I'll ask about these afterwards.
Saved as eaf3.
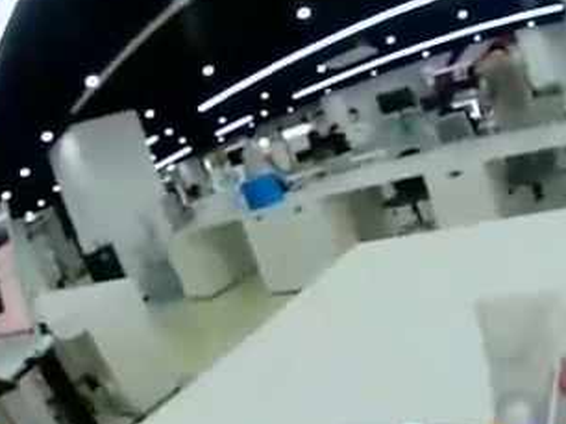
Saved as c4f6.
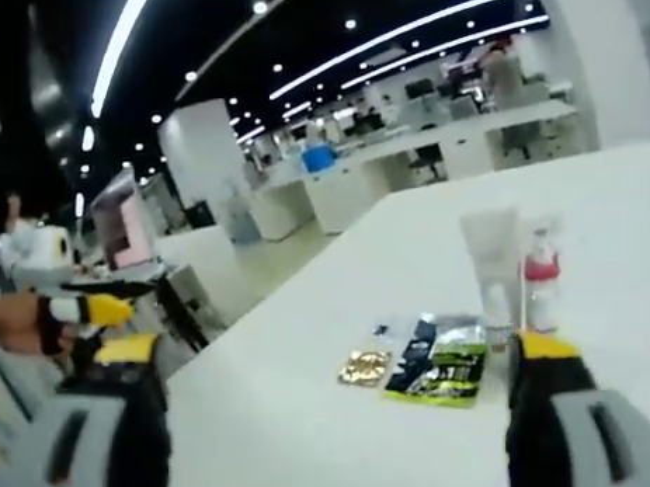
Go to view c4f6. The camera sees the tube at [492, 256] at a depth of 0.25 metres.
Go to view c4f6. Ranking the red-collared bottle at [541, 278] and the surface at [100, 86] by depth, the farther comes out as the surface at [100, 86].
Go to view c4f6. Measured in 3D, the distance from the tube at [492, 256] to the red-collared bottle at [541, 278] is 0.05 metres.
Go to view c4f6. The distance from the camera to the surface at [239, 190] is 4.43 metres.
